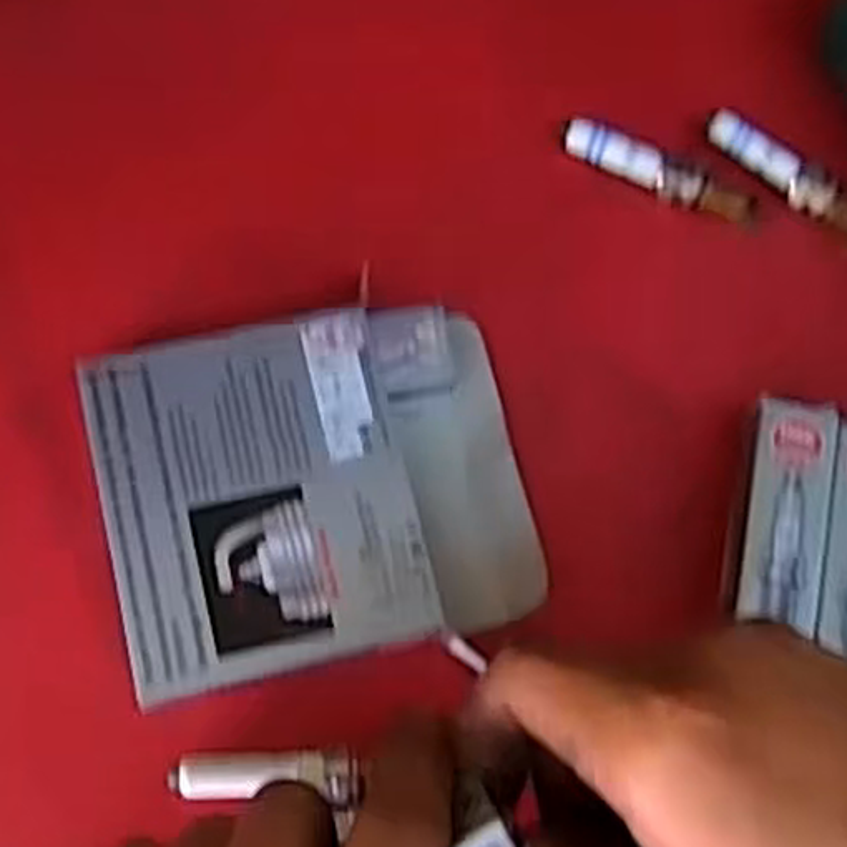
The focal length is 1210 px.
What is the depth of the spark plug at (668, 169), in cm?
41.3
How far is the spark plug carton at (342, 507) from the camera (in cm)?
36.8
